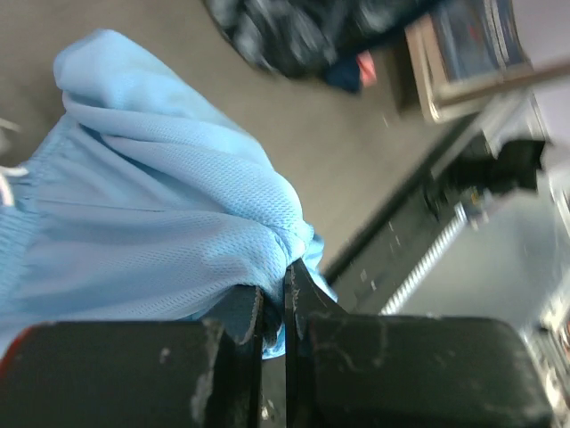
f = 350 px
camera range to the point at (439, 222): 25.0 in
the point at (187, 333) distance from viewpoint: 1.3 in
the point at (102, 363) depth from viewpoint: 1.2 in
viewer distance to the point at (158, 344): 1.3 in
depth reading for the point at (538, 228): 31.7 in
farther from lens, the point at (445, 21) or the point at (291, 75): the point at (445, 21)
